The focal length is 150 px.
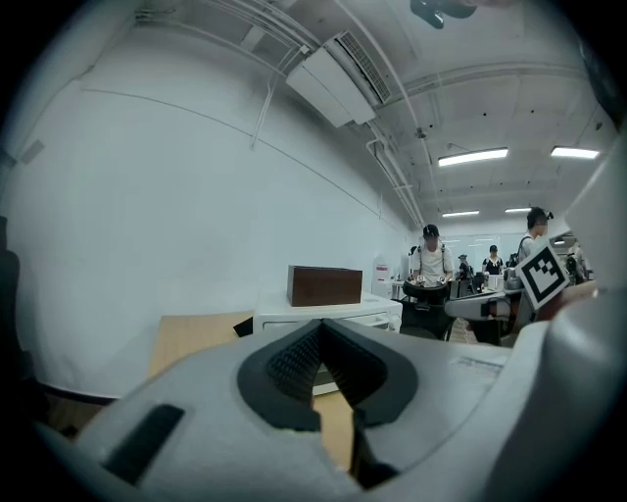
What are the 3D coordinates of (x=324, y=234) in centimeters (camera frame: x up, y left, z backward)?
(15.6, -9.0, -163.9)

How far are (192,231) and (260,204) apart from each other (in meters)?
0.54

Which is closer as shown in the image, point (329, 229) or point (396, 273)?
point (329, 229)

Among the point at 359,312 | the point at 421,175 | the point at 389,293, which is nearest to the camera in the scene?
the point at 359,312

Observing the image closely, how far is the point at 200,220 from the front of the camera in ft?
2.64

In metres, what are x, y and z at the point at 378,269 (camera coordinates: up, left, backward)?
(-0.356, -1.080, -2.456)

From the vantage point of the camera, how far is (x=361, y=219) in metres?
2.27

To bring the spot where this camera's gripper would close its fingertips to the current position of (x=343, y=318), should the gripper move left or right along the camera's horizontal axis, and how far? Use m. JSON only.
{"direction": "right", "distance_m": 0.057}

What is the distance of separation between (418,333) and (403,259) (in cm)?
349.8

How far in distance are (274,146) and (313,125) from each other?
78.7cm

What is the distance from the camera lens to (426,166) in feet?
9.68

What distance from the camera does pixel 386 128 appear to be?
1.74 m

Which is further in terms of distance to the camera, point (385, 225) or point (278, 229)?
point (385, 225)

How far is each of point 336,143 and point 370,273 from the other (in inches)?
83.81

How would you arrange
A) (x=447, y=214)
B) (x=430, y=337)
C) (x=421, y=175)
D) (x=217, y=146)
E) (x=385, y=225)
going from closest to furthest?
(x=430, y=337) → (x=217, y=146) → (x=385, y=225) → (x=421, y=175) → (x=447, y=214)

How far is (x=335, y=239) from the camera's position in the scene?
1780mm

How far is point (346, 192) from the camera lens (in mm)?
1991

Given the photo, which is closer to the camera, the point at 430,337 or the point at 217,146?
the point at 430,337

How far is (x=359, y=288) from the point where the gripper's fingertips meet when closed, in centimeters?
32.5

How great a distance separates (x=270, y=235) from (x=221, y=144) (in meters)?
0.82

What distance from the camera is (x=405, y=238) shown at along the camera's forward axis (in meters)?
4.11

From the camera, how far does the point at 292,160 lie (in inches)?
52.78

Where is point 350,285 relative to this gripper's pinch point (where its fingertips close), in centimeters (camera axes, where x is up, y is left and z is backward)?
(-5.0, -8.6, -29.0)

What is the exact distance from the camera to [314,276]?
37.3cm

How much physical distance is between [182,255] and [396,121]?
3.42 m

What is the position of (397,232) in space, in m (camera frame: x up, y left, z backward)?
(0.415, -2.099, -3.571)

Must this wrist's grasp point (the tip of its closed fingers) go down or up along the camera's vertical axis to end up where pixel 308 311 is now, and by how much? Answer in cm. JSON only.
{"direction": "down", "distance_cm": 9.2}
